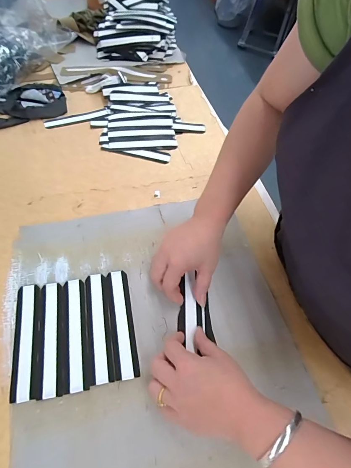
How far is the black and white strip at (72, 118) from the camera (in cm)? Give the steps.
Endpoints: (44, 126), (109, 111)
Real span ≈ 15.0 cm
Span in pixels = √((109 − 44)² + (126 − 111)²) = 67 px
Focal length ≈ 280 px
Distance = focal length × real span / span in pixels = 280 × 15.0 / 67 = 62.7 cm
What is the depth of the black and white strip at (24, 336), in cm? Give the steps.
Endpoints: (27, 286), (19, 402)
Real span ≈ 15.5 cm
Span in pixels = √((27 − 19)² + (402 − 286)²) = 116 px
Distance = focal length × real span / span in pixels = 280 × 15.5 / 116 = 37.4 cm
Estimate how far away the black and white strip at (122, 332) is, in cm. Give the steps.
Endpoints: (118, 271), (131, 379)
Real span ≈ 15.2 cm
Span in pixels = √((131 − 118)² + (379 − 271)²) = 109 px
Distance = focal length × real span / span in pixels = 280 × 15.2 / 109 = 39.0 cm
